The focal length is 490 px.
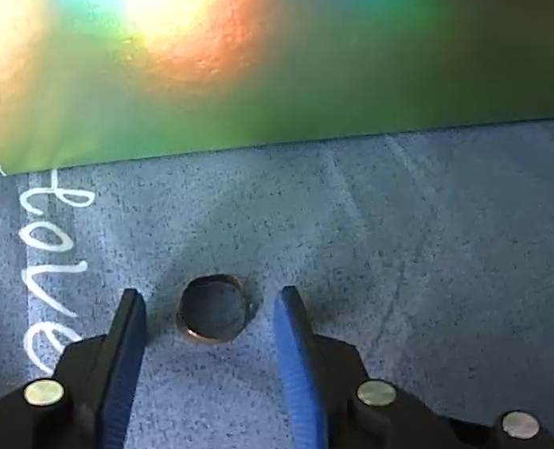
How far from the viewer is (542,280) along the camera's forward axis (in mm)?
148

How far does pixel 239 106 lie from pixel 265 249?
45 millimetres

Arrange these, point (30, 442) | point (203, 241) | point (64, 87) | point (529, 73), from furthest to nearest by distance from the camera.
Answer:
point (529, 73) → point (203, 241) → point (64, 87) → point (30, 442)

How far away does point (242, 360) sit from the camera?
0.126 meters

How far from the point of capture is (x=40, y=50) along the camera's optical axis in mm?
113

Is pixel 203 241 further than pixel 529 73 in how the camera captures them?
No

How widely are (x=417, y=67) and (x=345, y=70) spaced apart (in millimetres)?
26

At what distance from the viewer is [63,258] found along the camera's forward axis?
13.6cm

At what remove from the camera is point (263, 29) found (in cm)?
12.6

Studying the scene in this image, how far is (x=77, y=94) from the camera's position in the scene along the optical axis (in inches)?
5.09

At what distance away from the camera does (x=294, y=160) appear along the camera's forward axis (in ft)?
0.552

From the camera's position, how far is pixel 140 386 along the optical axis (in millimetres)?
118

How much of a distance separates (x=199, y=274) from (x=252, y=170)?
1.69 inches

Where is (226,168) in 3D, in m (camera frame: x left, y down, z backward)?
(0.017, -0.019, -0.163)

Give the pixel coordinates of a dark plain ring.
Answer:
[215, 318]

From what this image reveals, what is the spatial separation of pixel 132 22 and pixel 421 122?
0.111 m

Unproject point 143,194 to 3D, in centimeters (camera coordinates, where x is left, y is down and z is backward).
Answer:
(4.3, -1.0, -15.3)

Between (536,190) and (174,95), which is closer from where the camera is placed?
(174,95)
